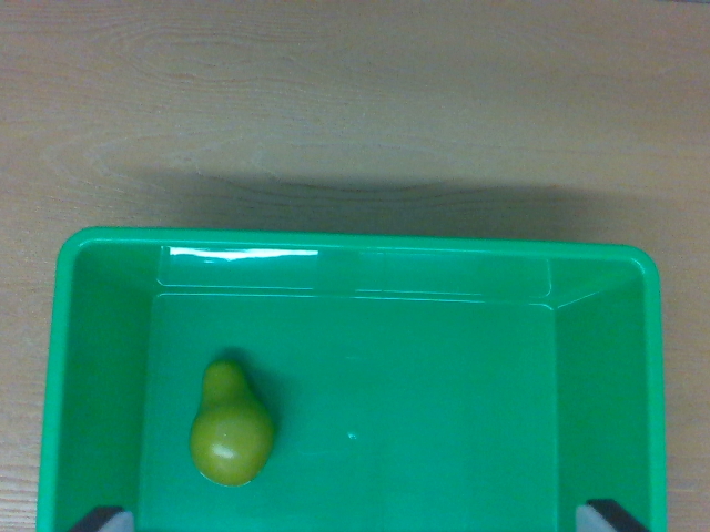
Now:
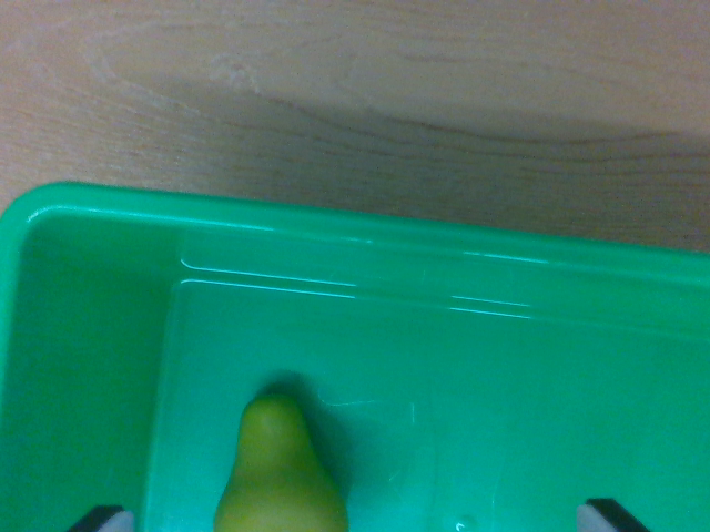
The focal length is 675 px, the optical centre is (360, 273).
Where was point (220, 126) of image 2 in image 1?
[178, 196]
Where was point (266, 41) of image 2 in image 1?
[204, 142]
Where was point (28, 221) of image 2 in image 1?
[79, 247]
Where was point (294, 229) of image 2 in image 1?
[222, 241]
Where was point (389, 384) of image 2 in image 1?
[298, 349]
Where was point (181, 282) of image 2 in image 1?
[158, 295]
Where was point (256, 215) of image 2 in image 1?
[201, 235]
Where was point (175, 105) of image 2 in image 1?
[148, 186]
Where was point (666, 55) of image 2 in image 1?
[449, 133]
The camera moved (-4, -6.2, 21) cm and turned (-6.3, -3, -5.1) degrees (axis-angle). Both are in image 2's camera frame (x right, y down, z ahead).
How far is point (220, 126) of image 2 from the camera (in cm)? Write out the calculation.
Match in image 1: (178, 196)
Lens distortion: small
With the camera's turn undone = (178, 196) rotated by (6.3, 3, 5.1) degrees = (223, 107)
Shift in y = 107 - 126 = -19 px
Pixels from centre = 107 - 273 = -166 px
Depth = (focal length · move down - pixels from centre · move ahead) / shift = (675 · (-6.2) - (-166) · 21) / (-19) = (-4185 - (-3486)) / (-19) = -699 / (-19) = 36.8 cm
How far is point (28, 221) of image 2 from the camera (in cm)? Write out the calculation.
Match in image 1: (79, 247)
Lens distortion: small
With the camera's turn undone = (79, 247) rotated by (6.3, 3, 5.1) degrees = (123, 150)
Shift in x = 123 - 28 = 95 px
Pixels from centre = 123 - 360 = -237 px
Depth = (focal length · move right - pixels from centre · move ahead) / shift = (675 · (-4) - (-237) · 21) / 95 = (-2700 - (-4977)) / 95 = 2277 / 95 = 24.0 cm
